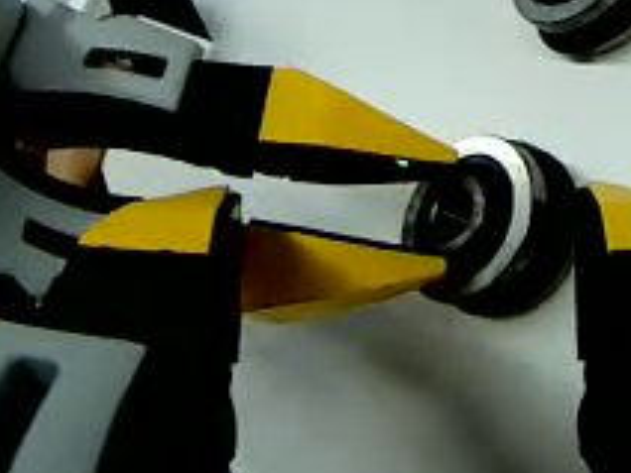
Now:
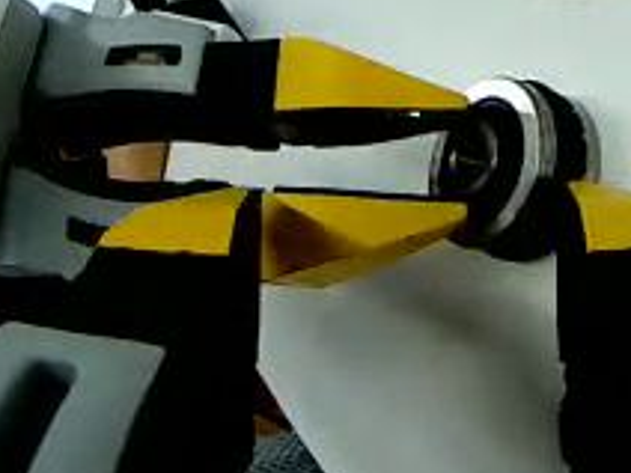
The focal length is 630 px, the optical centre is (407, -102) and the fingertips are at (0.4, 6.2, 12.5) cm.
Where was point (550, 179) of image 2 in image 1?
[537, 241]
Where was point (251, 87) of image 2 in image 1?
[235, 112]
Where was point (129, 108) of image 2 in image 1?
[101, 112]
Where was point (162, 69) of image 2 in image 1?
[143, 80]
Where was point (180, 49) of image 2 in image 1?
[165, 62]
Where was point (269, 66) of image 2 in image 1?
[257, 94]
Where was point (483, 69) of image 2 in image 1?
[476, 125]
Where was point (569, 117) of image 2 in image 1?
[563, 182]
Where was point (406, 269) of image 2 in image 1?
[372, 318]
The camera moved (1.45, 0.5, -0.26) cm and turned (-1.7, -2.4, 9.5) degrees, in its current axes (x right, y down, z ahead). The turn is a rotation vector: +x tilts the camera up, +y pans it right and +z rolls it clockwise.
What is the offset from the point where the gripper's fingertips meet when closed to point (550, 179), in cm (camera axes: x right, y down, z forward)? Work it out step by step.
In image 1: (537, 241)
Lens distortion: too large to triangulate
Estimated depth ≈ 12.1 cm
Right of the camera ≈ 3.0 cm
Down from the camera ≈ 5.9 cm
From the fingertips = (right, down, depth) − fingertips = (3.0, 5.9, 12.1) − (0.4, 6.2, 12.5) = (2.6, -0.3, -0.4) cm
Would the fingertips close on that exact spot? maybe
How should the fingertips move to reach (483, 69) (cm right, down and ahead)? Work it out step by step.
In image 1: (476, 125)
Lens distortion: small
Corrected for the turn = (476, 125) rotated by (1.7, 2.4, -9.5) degrees = (537, 89)
Shift in x = 537 − 483 = 54 px
Pixels from centre = 537 − 407 = 130 px
Depth = (focal length × move right − pixels from centre × move ahead) ÷ shift = (630 × 1.45 − 130 × (-0.26)) ÷ 54 = (913.5 − (-33.8)) ÷ 54 = 947.3 ÷ 54 = 17.5 cm
Right of the camera ≈ 2.2 cm
Down from the camera ≈ 5.0 cm
From the fingertips = (right, down, depth) − fingertips = (2.2, 5.0, 17.5) − (0.4, 6.2, 12.5) = (1.8, -1.2, 5.0) cm
Would the fingertips close on that exact spot? no
